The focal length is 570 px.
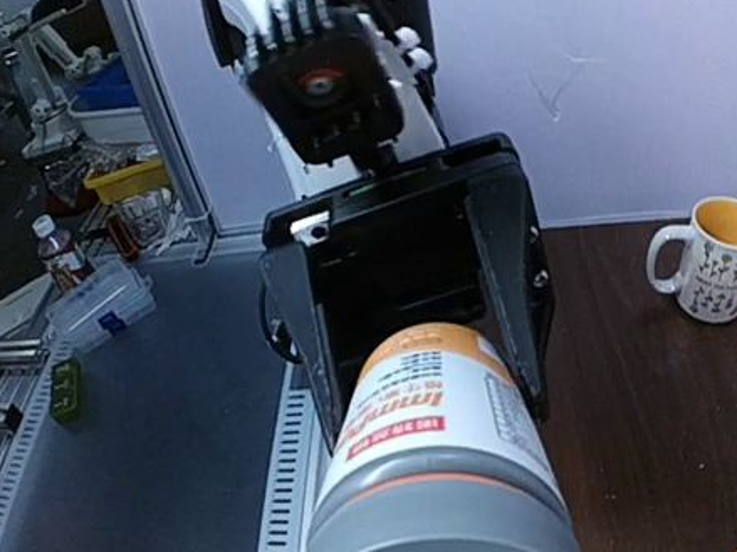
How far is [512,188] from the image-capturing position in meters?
0.18

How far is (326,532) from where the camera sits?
0.08 meters

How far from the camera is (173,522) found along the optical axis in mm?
510

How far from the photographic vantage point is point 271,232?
0.21 m

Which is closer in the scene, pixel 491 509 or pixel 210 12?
pixel 491 509

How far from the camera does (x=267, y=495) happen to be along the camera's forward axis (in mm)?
517

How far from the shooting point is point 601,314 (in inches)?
23.69

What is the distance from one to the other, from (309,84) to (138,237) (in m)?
0.80

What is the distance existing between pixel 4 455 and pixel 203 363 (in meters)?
0.31

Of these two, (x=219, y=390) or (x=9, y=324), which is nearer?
(x=219, y=390)

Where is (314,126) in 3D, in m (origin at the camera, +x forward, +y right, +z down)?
(0.164, -0.016, -0.044)

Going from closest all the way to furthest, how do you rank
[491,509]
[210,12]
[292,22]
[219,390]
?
[491,509] → [292,22] → [210,12] → [219,390]

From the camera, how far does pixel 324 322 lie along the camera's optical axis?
179 millimetres

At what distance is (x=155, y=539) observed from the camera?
497 millimetres

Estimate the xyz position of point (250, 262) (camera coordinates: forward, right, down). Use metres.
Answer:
(0.777, -0.162, -0.019)

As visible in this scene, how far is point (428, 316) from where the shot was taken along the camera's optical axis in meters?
0.22

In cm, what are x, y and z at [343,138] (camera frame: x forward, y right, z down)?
(16.7, -0.8, -4.1)

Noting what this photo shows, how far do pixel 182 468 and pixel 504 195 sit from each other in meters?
0.50

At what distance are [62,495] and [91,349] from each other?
217 mm

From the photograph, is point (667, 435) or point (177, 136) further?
point (177, 136)

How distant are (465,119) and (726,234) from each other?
0.35 metres

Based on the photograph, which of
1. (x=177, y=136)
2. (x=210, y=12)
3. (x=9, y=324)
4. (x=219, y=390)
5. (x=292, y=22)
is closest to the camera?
(x=292, y=22)

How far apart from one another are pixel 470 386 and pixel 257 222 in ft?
2.42
